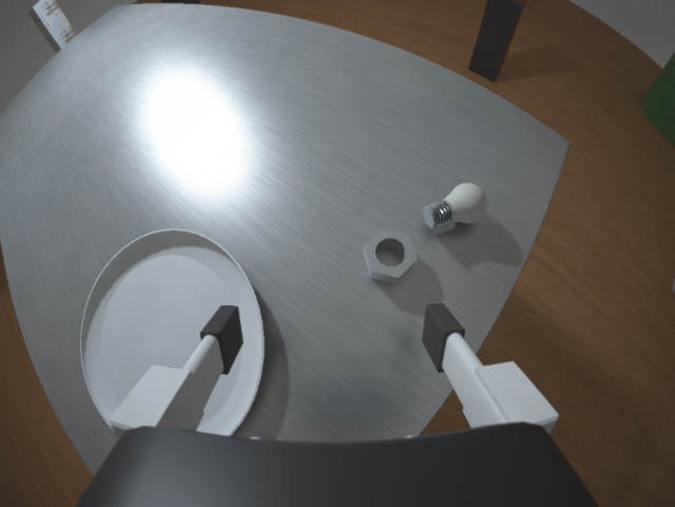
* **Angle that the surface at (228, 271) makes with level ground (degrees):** 20
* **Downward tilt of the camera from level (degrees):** 70
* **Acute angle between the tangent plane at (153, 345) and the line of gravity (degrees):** 90
